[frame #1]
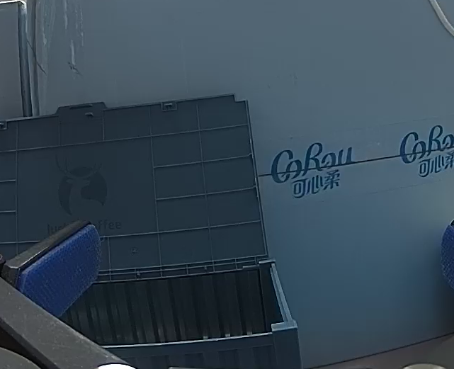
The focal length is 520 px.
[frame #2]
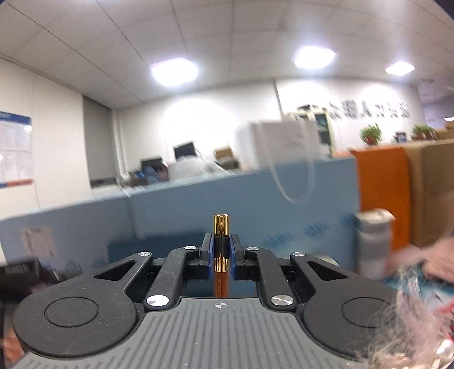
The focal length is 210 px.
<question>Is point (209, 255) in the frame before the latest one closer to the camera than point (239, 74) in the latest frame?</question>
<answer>Yes</answer>
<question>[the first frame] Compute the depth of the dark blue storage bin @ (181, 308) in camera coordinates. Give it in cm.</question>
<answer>27.9 cm</answer>
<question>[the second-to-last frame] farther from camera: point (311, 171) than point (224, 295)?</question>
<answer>Yes</answer>
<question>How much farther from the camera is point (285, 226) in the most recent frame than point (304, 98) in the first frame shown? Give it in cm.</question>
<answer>5.0 cm</answer>
